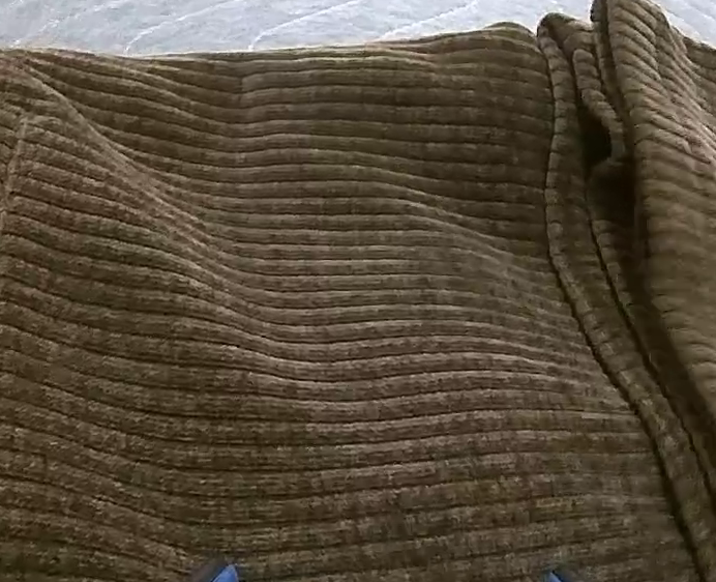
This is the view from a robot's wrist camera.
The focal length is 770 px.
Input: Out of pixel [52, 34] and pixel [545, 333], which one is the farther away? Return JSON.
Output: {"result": "pixel [52, 34]"}
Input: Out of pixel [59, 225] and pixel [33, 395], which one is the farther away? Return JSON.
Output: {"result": "pixel [59, 225]"}
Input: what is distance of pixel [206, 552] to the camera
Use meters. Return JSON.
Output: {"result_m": 0.169}
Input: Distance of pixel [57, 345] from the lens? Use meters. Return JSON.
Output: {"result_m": 0.176}
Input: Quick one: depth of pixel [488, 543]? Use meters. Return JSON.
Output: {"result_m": 0.182}
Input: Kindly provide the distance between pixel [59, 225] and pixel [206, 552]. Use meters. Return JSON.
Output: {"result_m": 0.091}
